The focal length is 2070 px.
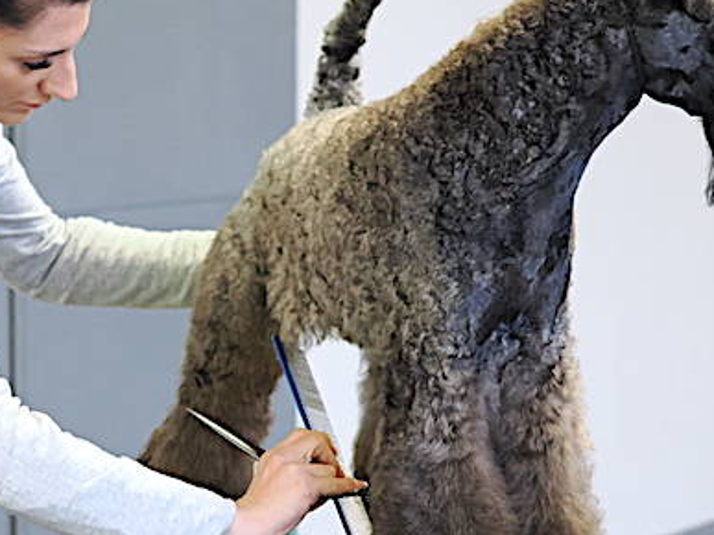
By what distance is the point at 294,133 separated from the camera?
2.21 m

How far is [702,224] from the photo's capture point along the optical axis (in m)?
5.19

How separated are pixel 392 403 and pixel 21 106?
0.45 meters

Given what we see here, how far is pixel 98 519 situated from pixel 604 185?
10.2 ft

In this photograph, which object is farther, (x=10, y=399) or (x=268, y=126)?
(x=268, y=126)

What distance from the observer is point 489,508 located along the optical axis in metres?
1.98

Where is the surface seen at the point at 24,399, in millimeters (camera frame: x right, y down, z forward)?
(-565, 224, 3495)

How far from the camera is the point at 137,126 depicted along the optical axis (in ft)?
12.0

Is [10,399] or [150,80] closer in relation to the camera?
[10,399]

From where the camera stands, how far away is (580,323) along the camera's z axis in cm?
479

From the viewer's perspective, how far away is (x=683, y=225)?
513 cm

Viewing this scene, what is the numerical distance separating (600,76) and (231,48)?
6.45 ft

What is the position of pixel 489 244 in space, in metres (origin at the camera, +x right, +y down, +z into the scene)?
(0.13, -0.02, 1.97)

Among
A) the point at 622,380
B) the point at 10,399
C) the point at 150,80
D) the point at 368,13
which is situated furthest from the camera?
the point at 622,380

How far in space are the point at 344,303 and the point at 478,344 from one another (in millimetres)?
136

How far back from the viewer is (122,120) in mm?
3617

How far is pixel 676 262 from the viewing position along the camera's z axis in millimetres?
5112

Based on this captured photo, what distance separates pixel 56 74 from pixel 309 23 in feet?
6.95

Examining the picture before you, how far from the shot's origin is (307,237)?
206cm

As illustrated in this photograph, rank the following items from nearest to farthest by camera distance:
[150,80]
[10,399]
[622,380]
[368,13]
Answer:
[10,399], [368,13], [150,80], [622,380]

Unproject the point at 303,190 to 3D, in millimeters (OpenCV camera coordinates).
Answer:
(-54, -77, 2083)

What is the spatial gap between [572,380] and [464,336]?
0.53 ft

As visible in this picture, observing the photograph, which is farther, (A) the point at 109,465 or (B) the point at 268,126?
(B) the point at 268,126
